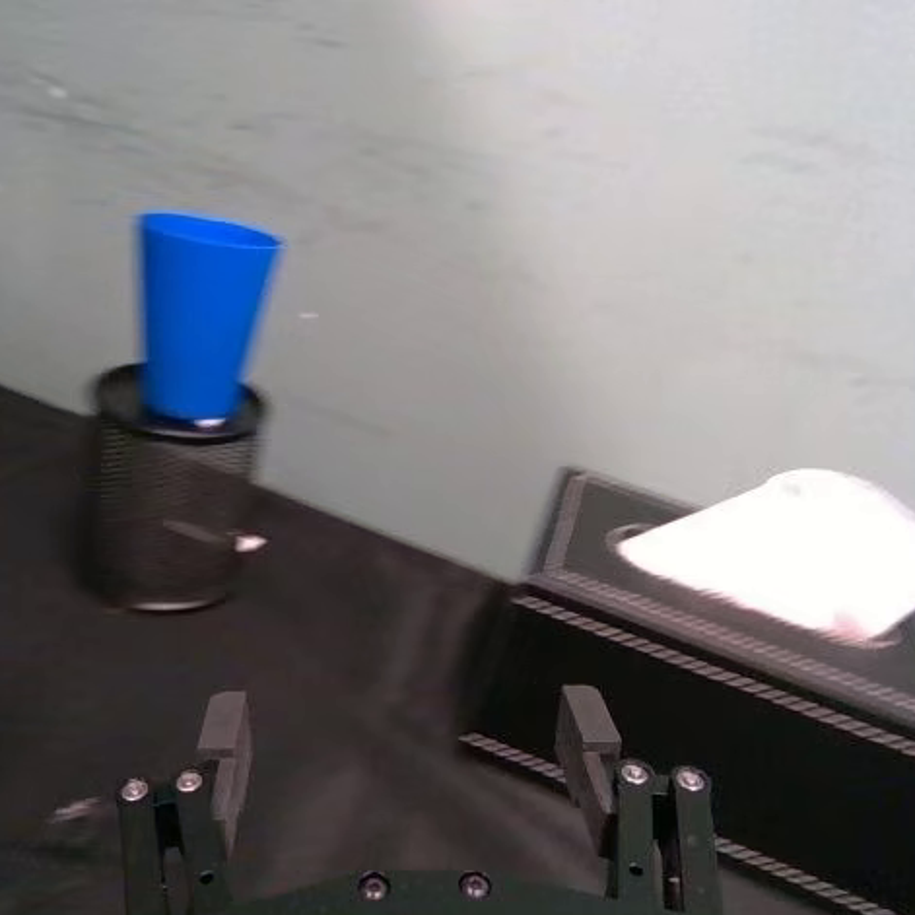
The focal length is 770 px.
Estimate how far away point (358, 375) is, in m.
0.746
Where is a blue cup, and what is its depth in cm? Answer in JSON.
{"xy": [204, 267], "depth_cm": 31.0}
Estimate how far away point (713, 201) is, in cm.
57.6
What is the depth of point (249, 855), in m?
0.265
